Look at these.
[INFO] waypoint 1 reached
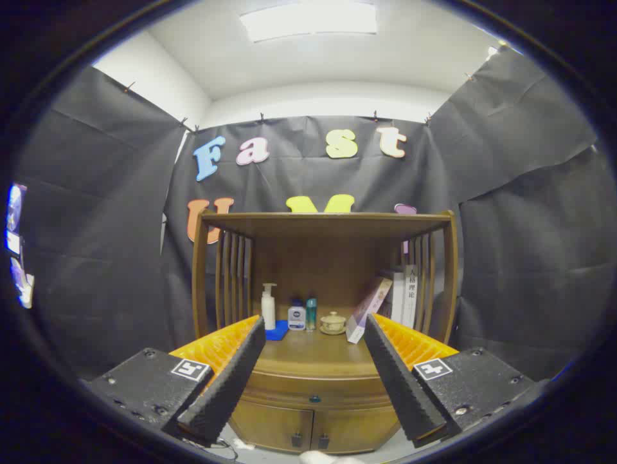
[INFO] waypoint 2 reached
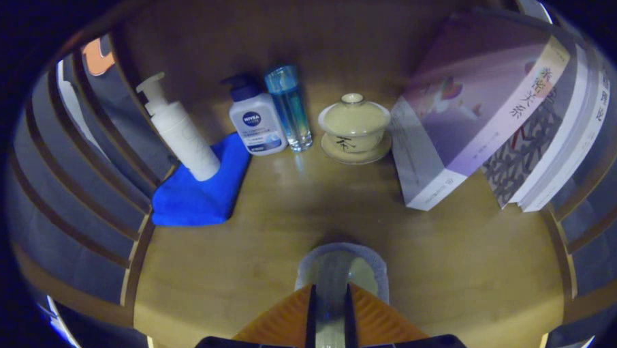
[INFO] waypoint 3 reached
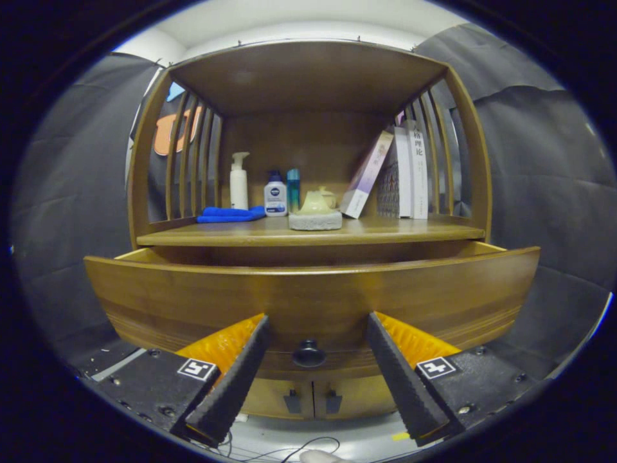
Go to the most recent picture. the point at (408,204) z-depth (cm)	40.8
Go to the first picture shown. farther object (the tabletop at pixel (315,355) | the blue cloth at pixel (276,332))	blue cloth
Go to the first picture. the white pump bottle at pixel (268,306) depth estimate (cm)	60.7
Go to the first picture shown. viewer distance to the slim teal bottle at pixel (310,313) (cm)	63.4
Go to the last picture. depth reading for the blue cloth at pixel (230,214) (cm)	43.6
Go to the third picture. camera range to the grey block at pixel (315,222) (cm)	27.0
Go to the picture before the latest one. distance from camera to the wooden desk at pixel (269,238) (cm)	20.8
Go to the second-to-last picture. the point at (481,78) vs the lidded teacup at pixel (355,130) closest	point at (481,78)
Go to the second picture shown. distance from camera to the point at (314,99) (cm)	26.9
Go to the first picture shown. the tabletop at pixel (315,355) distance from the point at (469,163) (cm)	114.9
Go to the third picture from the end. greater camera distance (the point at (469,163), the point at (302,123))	point at (302,123)
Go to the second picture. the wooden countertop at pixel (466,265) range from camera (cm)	14.1
